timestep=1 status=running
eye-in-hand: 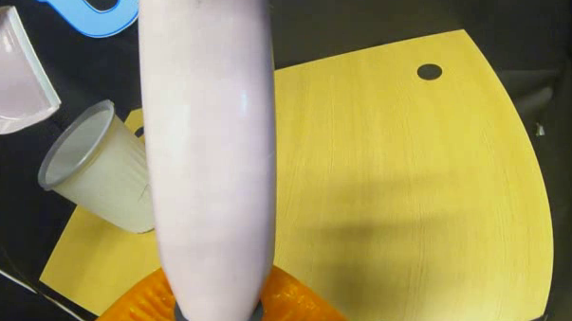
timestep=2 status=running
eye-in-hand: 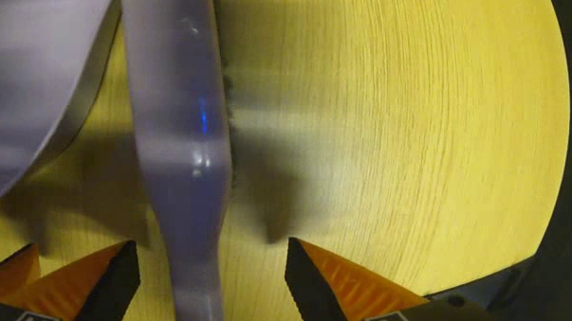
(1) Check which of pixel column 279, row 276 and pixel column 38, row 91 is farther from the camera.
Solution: Pixel column 279, row 276
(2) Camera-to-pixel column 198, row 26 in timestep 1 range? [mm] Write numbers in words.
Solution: Sixty-eight millimetres
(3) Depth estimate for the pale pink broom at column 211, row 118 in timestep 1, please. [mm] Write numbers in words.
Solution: Seventy-four millimetres
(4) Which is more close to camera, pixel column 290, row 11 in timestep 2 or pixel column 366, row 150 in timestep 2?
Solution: Pixel column 290, row 11 in timestep 2
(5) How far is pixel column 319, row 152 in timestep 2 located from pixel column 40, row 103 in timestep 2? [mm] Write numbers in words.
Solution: One hundred seventy-two millimetres
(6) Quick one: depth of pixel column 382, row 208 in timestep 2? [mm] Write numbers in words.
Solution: One hundred eighty-seven millimetres
